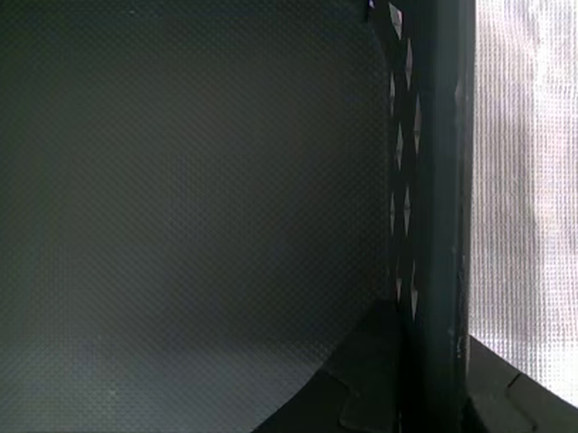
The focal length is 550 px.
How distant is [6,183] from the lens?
0.133 m

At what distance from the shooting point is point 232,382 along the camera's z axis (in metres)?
0.126

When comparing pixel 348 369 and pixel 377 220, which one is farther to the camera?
pixel 377 220

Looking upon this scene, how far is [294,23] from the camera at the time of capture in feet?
0.404

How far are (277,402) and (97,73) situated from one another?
85 mm

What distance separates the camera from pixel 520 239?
0.117 metres

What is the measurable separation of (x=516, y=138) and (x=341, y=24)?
4.6 cm

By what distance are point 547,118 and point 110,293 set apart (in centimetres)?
10.6

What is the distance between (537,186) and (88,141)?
101 mm

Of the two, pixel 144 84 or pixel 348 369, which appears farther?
pixel 144 84

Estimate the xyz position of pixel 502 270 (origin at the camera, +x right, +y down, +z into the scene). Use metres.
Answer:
(0.048, 0.012, 0.118)

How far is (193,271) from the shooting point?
127 mm

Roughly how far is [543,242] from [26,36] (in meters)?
0.125

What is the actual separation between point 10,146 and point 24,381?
0.176 feet

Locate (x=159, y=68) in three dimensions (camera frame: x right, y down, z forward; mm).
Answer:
(-28, -33, 128)

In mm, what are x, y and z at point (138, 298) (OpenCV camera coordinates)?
(-34, 19, 129)

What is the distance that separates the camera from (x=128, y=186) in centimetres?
12.9

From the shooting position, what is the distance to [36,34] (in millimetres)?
132

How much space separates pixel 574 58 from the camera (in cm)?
11.7

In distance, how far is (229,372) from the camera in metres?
0.126
